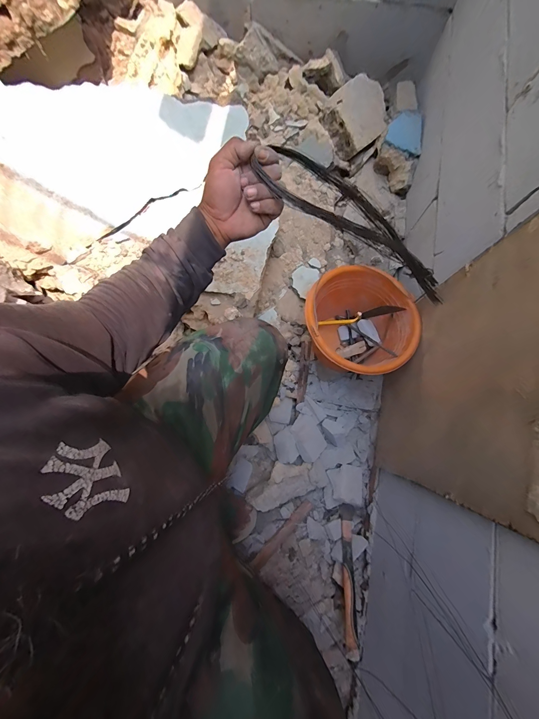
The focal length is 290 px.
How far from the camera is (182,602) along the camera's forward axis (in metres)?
0.27

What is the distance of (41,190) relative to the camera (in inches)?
24.22

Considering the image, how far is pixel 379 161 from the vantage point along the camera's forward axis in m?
0.86

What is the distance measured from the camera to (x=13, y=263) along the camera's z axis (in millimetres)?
618

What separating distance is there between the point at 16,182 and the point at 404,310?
34.53 inches

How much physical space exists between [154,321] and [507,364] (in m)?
0.48

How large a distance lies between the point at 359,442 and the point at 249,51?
122.0cm

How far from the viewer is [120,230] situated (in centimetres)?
68.1

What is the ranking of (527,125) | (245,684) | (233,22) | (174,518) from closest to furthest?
1. (174,518)
2. (245,684)
3. (527,125)
4. (233,22)

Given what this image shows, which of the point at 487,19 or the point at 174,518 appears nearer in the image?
the point at 174,518

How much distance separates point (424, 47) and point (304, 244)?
73.1 cm

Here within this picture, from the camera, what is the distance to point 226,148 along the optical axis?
0.38 meters

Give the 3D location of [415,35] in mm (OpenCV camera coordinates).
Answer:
(442, -976, 875)

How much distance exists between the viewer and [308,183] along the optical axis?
87.4 centimetres

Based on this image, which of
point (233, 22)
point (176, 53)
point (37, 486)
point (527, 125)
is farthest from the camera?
point (233, 22)

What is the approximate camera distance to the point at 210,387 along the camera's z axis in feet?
1.52

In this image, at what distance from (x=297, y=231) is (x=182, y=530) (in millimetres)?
796

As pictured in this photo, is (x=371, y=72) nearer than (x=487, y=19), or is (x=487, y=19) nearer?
(x=487, y=19)

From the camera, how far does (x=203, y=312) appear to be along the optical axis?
28.65 inches

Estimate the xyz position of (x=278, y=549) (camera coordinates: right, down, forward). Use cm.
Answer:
(2.4, 48.6, 74.1)

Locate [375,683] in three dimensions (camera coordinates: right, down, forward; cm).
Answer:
(23.0, 70.5, 63.1)

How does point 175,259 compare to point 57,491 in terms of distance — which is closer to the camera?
point 57,491

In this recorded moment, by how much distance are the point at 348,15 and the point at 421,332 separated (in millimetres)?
1005
